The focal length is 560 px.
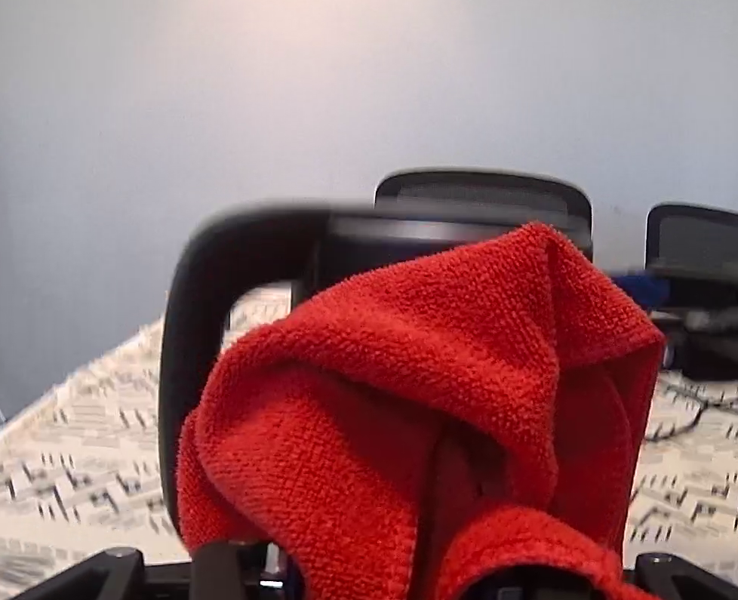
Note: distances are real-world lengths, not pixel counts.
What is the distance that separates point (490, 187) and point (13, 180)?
1745 millimetres

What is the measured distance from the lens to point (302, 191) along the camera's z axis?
1.888m

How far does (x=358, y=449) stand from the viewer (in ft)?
0.309

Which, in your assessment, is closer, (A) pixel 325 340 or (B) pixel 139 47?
(A) pixel 325 340

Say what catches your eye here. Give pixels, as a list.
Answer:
- bunched red cloth (420, 406)

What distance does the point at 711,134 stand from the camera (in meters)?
1.774

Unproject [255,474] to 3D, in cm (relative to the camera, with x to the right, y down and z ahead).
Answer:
(-2.0, 3.0, 9.4)

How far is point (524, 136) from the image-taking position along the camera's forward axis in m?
1.830

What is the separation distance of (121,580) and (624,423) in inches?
4.01

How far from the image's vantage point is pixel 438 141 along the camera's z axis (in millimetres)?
1847

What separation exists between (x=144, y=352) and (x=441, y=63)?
150.5 centimetres

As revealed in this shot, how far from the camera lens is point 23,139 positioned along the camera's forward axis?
181.3cm

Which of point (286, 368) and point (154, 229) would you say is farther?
point (154, 229)

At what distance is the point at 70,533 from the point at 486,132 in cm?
178.3

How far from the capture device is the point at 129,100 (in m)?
1.815

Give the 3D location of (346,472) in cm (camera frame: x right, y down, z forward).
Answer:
(-0.4, 2.9, 9.3)

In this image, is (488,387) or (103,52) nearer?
(488,387)

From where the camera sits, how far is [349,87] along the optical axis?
1.822 metres
